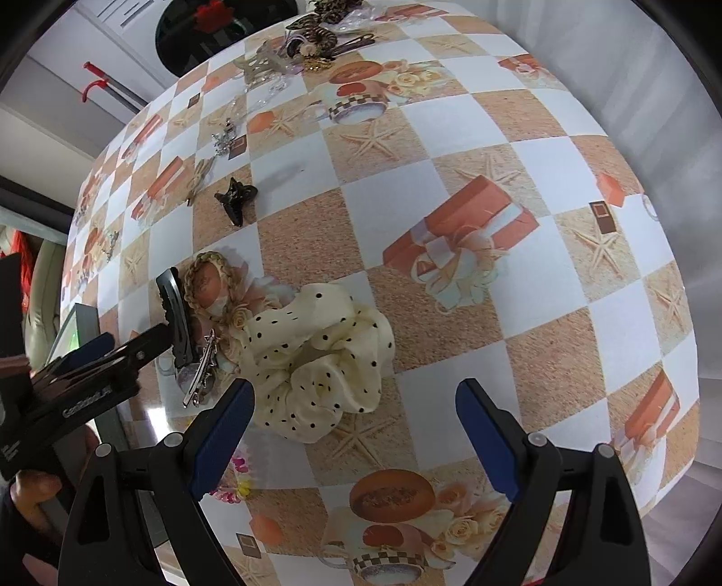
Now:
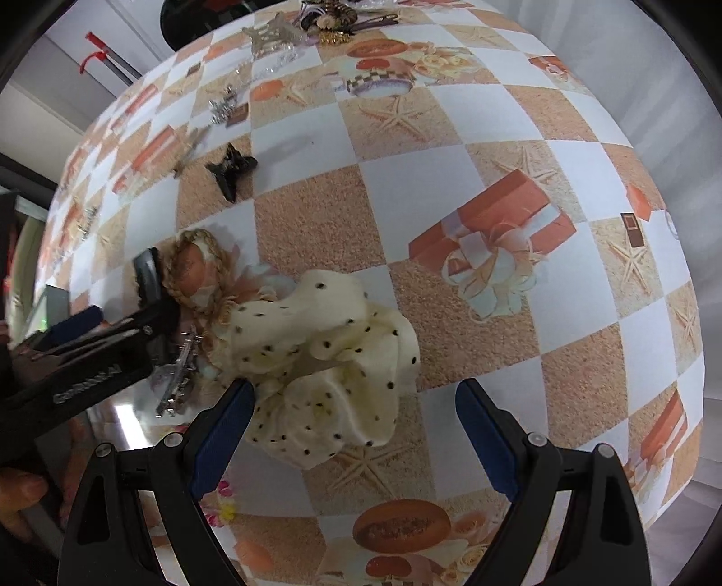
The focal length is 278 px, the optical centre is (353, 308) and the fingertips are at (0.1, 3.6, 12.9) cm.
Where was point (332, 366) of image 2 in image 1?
[329, 353]
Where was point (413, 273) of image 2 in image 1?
[387, 276]
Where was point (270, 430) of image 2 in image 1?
[280, 412]
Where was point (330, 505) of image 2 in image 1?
[329, 475]
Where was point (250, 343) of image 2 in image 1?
[268, 344]
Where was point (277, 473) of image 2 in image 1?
[284, 449]
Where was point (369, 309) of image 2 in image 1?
[354, 309]
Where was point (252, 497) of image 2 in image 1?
[264, 473]
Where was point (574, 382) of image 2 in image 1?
[542, 363]
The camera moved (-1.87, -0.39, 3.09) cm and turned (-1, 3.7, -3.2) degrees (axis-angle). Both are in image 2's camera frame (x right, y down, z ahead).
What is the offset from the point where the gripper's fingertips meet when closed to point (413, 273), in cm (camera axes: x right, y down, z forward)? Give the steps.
Same point in image 1: (387, 276)
Lens distortion: small
With the camera's turn undone = (387, 276) rotated by (1, -3.7, 3.2) degrees = (371, 273)
Shift in x = 371 − 413 = -42 px
Pixels from centre = 371 − 353 = 18 px
Depth = (focal length × move right − pixels from centre × move ahead) / shift = (278 × (-1.87) − 18 × 3.09) / (-42) = (-519.86 − 55.62) / (-42) = -575.48 / (-42) = 13.7 cm
Right of the camera = (x − centre x) × depth / focal length = (413 − 353) × 13.7 / 278 = 3.0 cm
Down from the camera = (y − centre y) × depth / focal length = (273 − 308) × 13.7 / 278 = -1.7 cm
From the fingertips = (right, down, depth) − fingertips = (3.0, -1.7, 13.7) − (0.1, 3.6, 12.9) = (2.9, -5.3, 0.8) cm
Would the fingertips close on that exact spot? no
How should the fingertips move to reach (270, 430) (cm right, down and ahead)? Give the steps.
Same point in image 1: (280, 412)
Lens distortion: too large to triangulate
Estimated depth ≈ 11.1 cm
Right of the camera ≈ -3.7 cm
Down from the camera ≈ 5.4 cm
From the fingertips = (right, down, depth) − fingertips = (-3.7, 5.4, 11.1) − (0.1, 3.6, 12.9) = (-3.8, 1.8, -1.8) cm
Would the fingertips close on that exact spot? maybe
